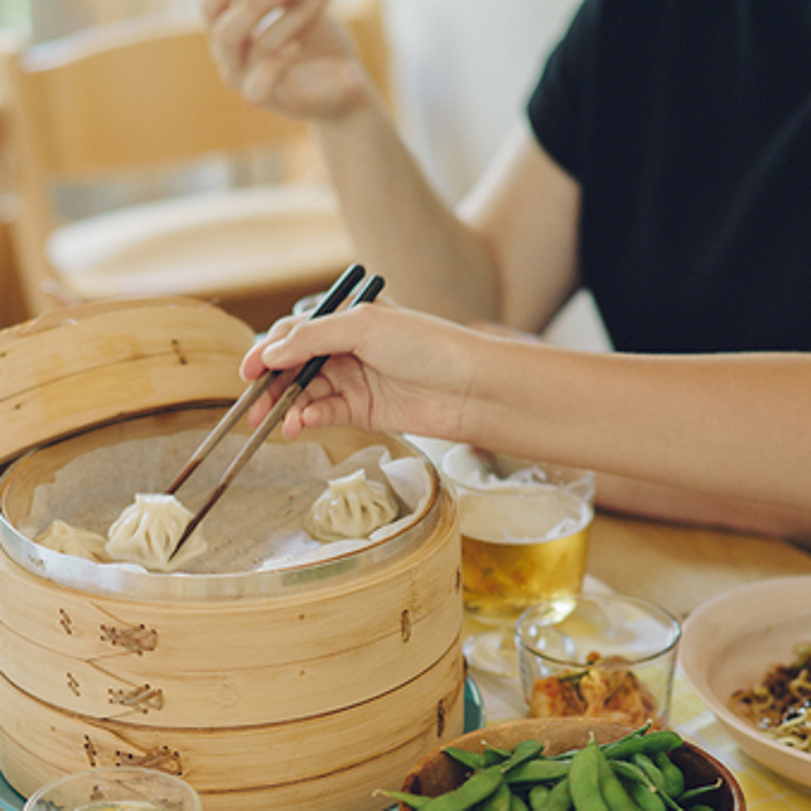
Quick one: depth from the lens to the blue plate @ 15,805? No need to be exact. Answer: Maybe 88 cm.
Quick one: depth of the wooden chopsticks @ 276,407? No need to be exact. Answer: Maybe 91 cm.
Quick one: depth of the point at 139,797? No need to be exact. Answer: Maybe 80 cm.
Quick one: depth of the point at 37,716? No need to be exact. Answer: Maybe 86 cm.
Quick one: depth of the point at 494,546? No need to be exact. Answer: Maybe 101 cm.
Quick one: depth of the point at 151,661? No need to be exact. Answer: Maybe 81 cm.
